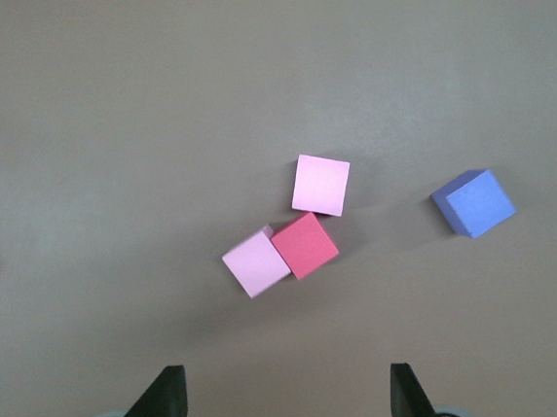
(1) If each half of the frame held a separate inventory, which half's inventory, right or left, would contain the purple block seen at (472, 201)?
Solution: right
(2) If I widen the canvas only on the side where the purple block seen at (472, 201) lies relative to the gripper, do I extend the left or right edge?
Solution: right
(3) In a Cartesian frame with y pointing up over the image, would subtracting the y of the red block seen at (304, 243) from the y of the pink block seen at (321, 177) give a positive or negative number?
Solution: positive
